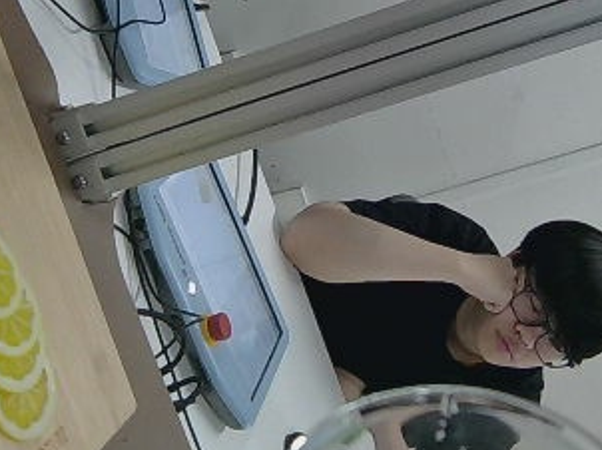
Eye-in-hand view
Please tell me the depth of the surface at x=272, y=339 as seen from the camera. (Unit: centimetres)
115.1 cm.

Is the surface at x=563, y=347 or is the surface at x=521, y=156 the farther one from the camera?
The surface at x=521, y=156.

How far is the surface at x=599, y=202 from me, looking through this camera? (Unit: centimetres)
249.8 cm.

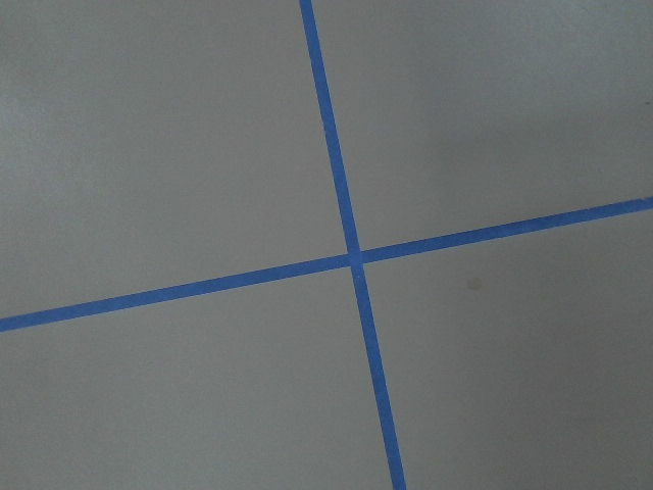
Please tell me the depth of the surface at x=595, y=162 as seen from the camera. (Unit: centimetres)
38.0 cm.

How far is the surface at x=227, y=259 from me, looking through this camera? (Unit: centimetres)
37.3 cm.

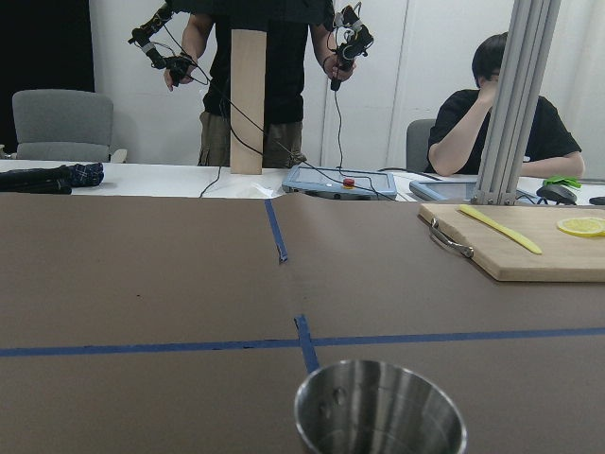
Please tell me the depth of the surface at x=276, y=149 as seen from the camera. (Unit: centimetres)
164.8 cm.

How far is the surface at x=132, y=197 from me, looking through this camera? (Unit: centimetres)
68.1 cm.

